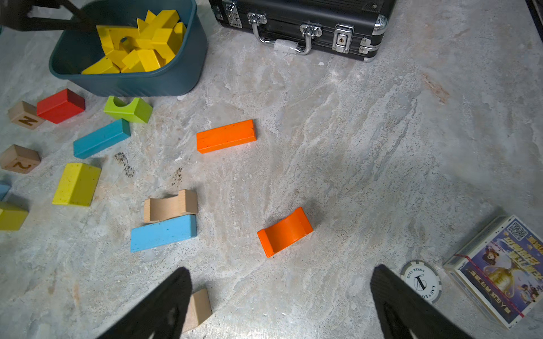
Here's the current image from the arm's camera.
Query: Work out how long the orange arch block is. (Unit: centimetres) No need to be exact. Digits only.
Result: 6
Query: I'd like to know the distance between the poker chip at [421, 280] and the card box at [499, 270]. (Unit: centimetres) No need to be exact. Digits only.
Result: 7
